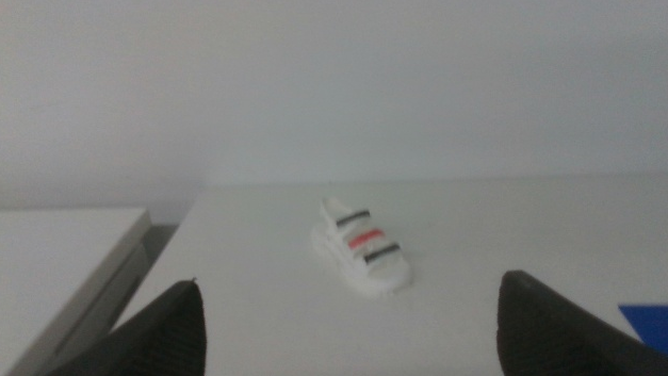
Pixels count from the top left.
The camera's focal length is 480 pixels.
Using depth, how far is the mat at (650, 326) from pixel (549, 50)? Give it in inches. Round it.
Roughly 13 inches in a straight line.
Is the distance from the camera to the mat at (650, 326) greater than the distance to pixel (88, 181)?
No.
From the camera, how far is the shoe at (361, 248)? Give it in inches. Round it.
Maybe 17 inches.
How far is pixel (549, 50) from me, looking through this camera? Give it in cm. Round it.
About 57 centimeters.
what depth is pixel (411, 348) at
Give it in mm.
About 364 millimeters.
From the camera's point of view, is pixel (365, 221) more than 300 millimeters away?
Yes.
